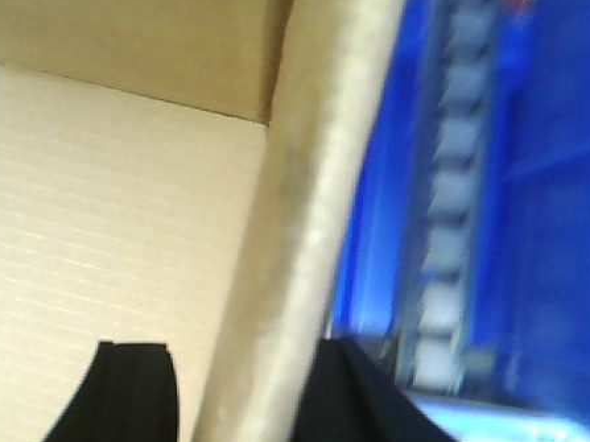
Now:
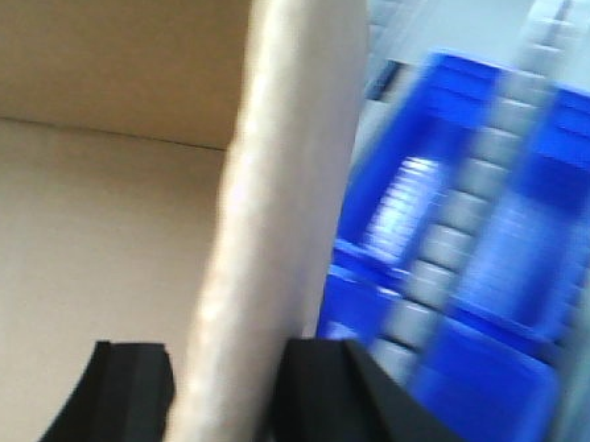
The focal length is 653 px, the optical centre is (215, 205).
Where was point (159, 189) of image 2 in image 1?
[28, 11]
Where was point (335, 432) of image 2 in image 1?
on the gripper
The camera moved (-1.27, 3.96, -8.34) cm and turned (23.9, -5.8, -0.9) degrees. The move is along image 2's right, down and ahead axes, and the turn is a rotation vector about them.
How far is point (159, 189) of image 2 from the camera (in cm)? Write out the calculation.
Match in image 1: (28, 11)
Lens distortion: small
Without the rotation = (28, 11) rotated by (-23.9, 5.8, 0.9) degrees = (104, 288)
Shift in y = 288 − 189 = 99 px
Pixels from centre = 288 − 205 = 83 px
Depth = (focal length × move down − pixels from centre × move ahead) / shift = (653 × 3.96 − 83 × (-8.34)) / 99 = (2585.88 − (-692.22)) / 99 = 3278.1 / 99 = 33.1 cm
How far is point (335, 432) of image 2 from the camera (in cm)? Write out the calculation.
Match in image 1: it moves with the camera, so can't triangulate
Depth by eye ≈ 8.9 cm
